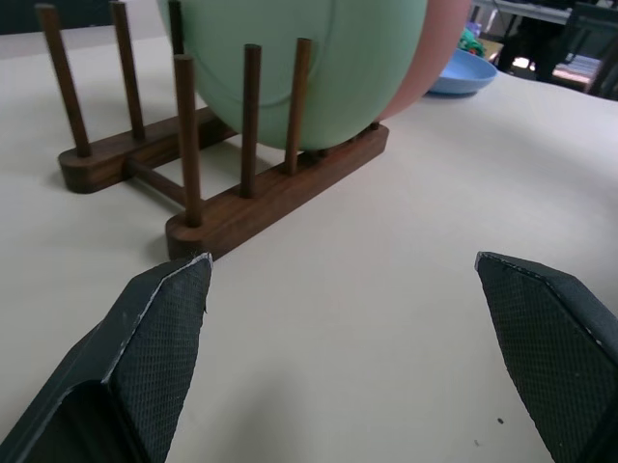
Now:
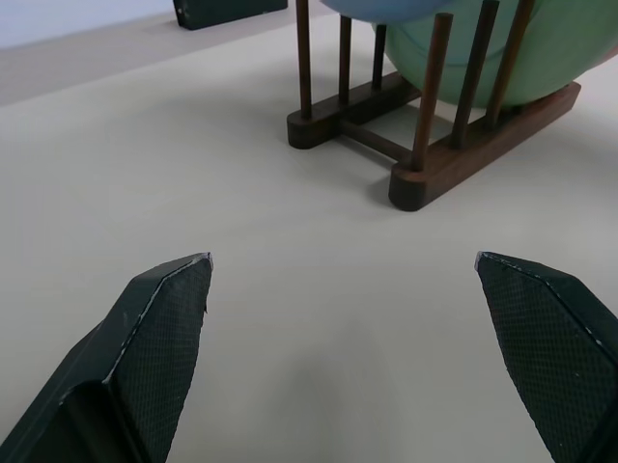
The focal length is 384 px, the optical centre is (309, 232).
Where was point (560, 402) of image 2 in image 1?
on the gripper
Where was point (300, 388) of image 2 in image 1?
out of view
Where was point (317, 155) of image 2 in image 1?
[98, 202]
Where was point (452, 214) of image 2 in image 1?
[239, 272]
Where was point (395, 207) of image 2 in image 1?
hidden
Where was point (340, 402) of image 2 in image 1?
out of view
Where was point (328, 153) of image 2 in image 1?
[114, 199]
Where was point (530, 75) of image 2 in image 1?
[320, 123]
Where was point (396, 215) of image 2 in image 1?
hidden
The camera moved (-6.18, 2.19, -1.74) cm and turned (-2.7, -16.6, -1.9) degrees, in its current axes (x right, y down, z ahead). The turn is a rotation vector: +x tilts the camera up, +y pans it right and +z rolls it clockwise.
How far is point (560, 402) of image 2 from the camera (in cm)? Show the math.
In image 1: it moves with the camera, so can't triangulate
Estimated depth ≈ 7.0 cm
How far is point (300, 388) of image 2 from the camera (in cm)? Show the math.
In image 1: out of view, so can't triangulate
Estimated depth ≈ 13.5 cm
